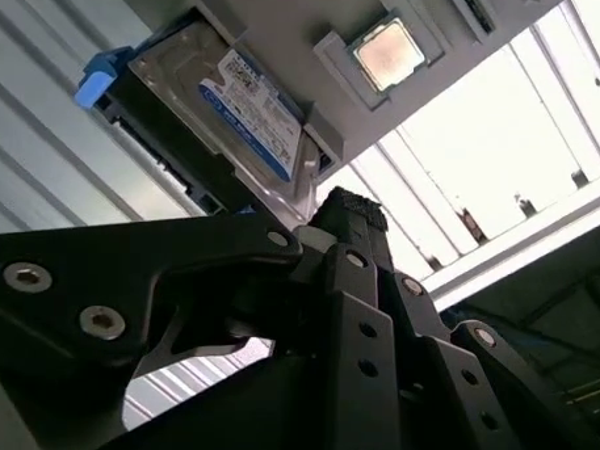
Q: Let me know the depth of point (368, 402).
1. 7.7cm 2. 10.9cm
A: 1
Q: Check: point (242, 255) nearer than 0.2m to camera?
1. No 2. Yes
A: 2
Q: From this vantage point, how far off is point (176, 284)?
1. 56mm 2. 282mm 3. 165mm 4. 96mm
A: 4
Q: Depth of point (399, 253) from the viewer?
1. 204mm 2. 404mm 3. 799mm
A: 2
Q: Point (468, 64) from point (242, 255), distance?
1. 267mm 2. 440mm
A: 1
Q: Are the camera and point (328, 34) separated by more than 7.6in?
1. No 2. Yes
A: 2
